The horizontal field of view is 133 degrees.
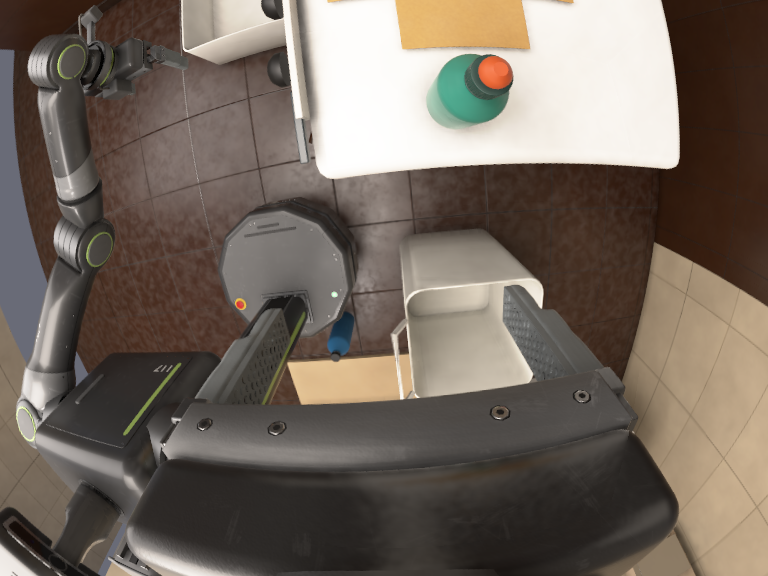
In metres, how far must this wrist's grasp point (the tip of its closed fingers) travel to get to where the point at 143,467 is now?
0.335

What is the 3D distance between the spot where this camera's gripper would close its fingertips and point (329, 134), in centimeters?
33.9

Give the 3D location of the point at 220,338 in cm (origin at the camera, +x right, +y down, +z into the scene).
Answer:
(-84.6, 26.1, 155.8)

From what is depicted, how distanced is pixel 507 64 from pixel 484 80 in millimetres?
24

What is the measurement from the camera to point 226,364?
11.8 cm

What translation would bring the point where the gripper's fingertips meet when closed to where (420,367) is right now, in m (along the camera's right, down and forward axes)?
(0.122, 0.262, 0.958)

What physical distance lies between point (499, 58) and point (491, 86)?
0.025 m

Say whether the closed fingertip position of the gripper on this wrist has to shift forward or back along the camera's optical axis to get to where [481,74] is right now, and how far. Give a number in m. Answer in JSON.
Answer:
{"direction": "forward", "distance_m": 0.051}

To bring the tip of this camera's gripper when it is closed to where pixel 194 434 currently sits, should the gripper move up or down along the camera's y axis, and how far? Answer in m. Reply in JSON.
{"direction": "down", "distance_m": 0.023}

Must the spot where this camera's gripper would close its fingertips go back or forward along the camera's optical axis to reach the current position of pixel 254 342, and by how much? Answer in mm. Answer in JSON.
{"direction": "back", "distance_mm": 30}

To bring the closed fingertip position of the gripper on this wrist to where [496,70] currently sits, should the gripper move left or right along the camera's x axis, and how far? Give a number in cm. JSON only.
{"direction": "right", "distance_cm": 8.1}

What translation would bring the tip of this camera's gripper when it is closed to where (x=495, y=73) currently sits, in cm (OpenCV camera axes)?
(8.0, -17.6, 4.2)

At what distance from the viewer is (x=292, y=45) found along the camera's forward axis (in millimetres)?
329

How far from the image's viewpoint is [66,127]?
0.234 meters

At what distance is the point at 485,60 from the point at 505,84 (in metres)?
0.025

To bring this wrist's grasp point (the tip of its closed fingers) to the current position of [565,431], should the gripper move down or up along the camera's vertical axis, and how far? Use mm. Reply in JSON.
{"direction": "down", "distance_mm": 16}

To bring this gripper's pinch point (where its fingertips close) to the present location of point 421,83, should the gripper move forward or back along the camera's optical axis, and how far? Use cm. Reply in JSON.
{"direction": "forward", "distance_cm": 21.5}

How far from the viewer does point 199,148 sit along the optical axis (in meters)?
1.182

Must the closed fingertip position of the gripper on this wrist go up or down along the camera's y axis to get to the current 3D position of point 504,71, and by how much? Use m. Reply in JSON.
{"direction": "up", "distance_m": 0.178}

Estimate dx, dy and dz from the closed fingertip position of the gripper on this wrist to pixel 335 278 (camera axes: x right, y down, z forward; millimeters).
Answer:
(-172, -46, 967)
